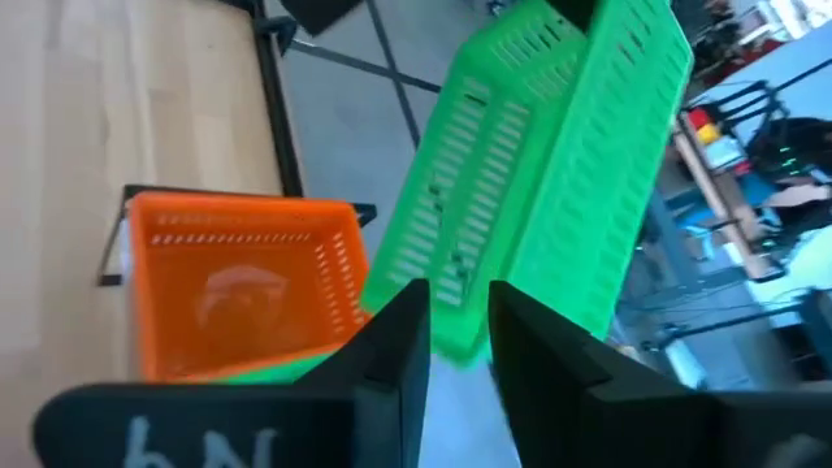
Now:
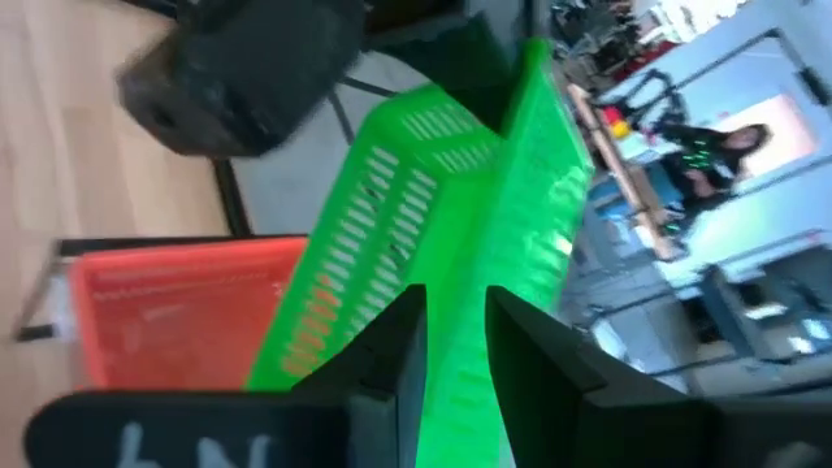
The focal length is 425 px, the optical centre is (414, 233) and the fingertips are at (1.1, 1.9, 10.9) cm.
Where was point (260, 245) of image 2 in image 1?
[306, 203]
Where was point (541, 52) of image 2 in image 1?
out of view
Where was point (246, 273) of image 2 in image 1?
[290, 232]
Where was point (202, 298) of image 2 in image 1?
[249, 251]
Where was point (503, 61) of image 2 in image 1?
out of view
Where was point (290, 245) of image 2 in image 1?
[334, 207]
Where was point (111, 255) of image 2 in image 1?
[165, 196]
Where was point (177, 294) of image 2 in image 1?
[226, 245]
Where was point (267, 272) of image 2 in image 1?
[309, 234]
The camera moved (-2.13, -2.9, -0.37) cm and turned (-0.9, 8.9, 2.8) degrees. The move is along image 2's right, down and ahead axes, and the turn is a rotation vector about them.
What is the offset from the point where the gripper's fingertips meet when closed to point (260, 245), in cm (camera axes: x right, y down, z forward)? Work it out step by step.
Same point in image 1: (306, 203)
Lens distortion: small
Corrected for the turn = (306, 203) rotated by (0.9, -8.9, -2.8) degrees = (230, 202)
Shift in y = 202 - 245 = -43 px
Pixels from centre = 202 - 233 = -31 px
Depth = (focal length * move down - pixels from centre * move ahead) / shift = (425 * (-2.9) - (-31) * (-0.37)) / (-43) = (-1232.5 - 11.47) / (-43) = -1243.97 / (-43) = 28.9 cm
Right of the camera = (x - centre x) * depth / focal length = (260 - 414) * 28.9 / 425 = -10.5 cm
Down from the camera = (y - centre y) * depth / focal length = (245 - 233) * 28.9 / 425 = 0.8 cm
From the fingertips = (right, down, depth) - fingertips = (-10.5, 0.8, 28.9) - (1.1, 1.9, 10.9) = (-11.6, -1.1, 18.0) cm
Between the fingers? no
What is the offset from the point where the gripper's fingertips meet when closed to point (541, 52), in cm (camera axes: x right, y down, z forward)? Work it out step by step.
Same point in image 1: out of view, so can't triangulate
Depth ≈ 14.2 cm
Right of the camera = (x - centre x) * depth / focal length = (541 - 414) * 14.2 / 425 = 4.2 cm
Down from the camera = (y - centre y) * depth / focal length = (52 - 233) * 14.2 / 425 = -6.0 cm
From the fingertips = (right, down, depth) - fingertips = (4.2, -6.0, 14.2) - (1.1, 1.9, 10.9) = (3.1, -7.9, 3.3) cm
Between the fingers? no
